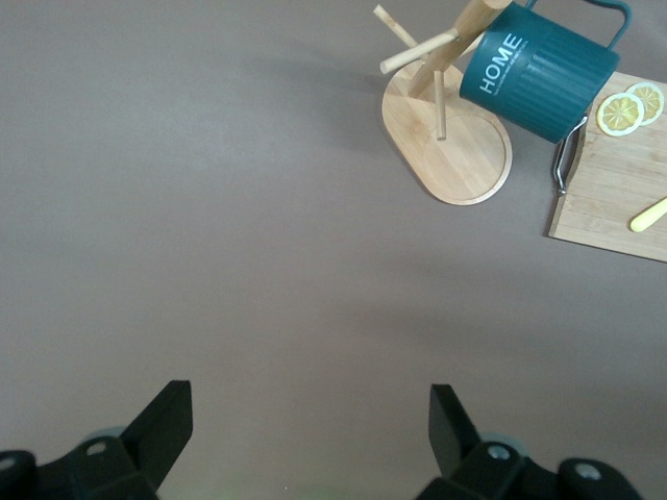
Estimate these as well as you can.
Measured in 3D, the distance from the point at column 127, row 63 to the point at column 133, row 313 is 36.0 centimetres.
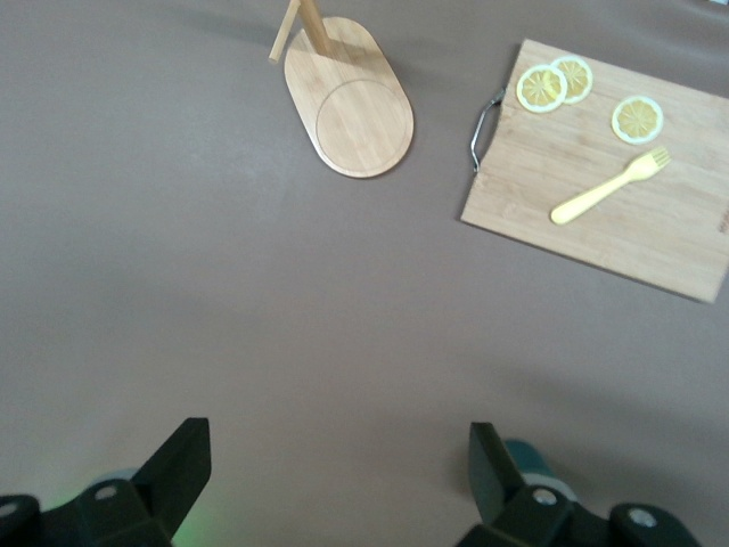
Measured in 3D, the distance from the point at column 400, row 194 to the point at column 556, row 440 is 39.1 centimetres.
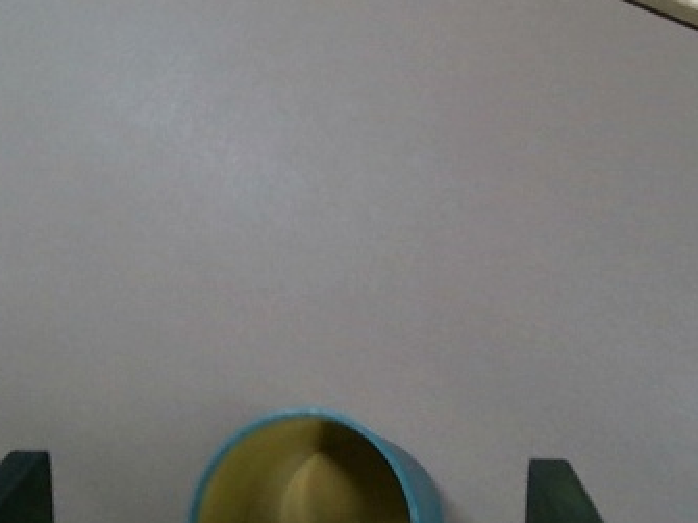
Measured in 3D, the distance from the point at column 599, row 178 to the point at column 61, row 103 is 30.5 centimetres.
